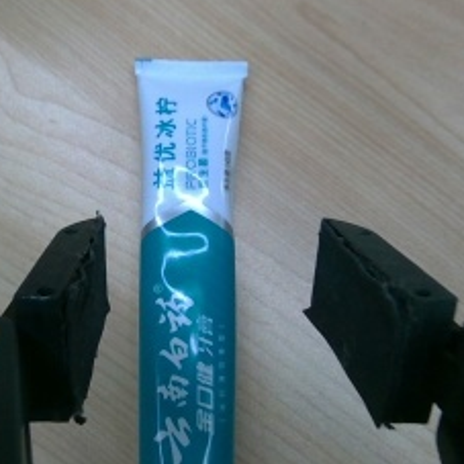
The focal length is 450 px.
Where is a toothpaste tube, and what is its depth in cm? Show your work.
Position in the image: (191, 90)
Opposite edges: (142, 263), (234, 263)
Span in pixels = 234 - 142 = 92 px
Real span ~ 3.3 cm
Depth = focal length * real span / span in pixels = 450 * 3.3 / 92 = 16.1 cm
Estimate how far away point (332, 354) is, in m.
0.167
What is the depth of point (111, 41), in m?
0.193
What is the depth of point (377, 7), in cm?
19.6
